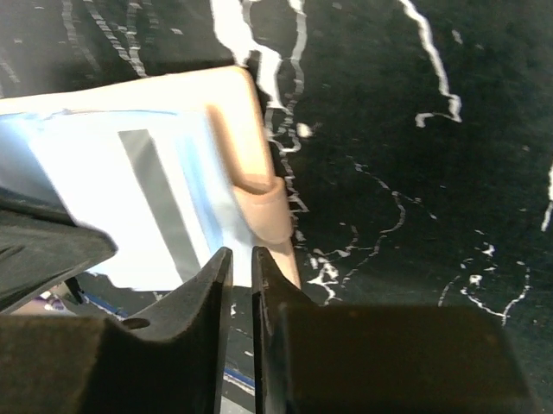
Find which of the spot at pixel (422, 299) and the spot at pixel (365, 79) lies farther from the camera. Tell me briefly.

The spot at pixel (422, 299) lies farther out.

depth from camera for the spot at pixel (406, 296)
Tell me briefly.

That's 14.2 centimetres.

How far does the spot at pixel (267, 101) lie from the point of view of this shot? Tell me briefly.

About 11.8 centimetres from the camera.

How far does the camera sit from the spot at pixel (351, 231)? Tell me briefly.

Its depth is about 13.5 centimetres.

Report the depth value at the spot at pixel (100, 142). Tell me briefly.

13.3 centimetres, roughly.

